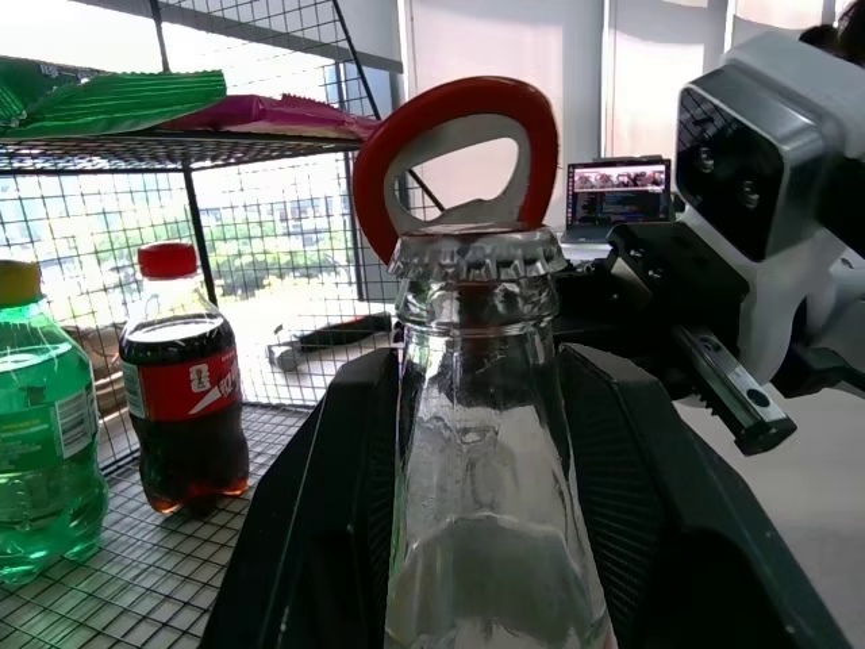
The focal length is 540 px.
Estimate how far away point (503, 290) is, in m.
0.089
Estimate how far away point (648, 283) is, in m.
0.164
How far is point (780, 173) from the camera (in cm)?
12.8
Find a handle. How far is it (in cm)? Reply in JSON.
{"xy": [469, 111], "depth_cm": 10.0}
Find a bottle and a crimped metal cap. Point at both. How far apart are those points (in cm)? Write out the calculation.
Bottle: pixel (179, 354), depth ~ 28.5 cm
Crimped metal cap: pixel (473, 250), depth ~ 8.8 cm
Difference in the image plane ~ 14.5 cm
Depth difference = 28.5 - 8.8 = 19.7 cm
Distance = sqrt(difference in the image plane**2 + depth difference**2) = sqrt(14.5**2 + 19.7**2) = 24.5 cm
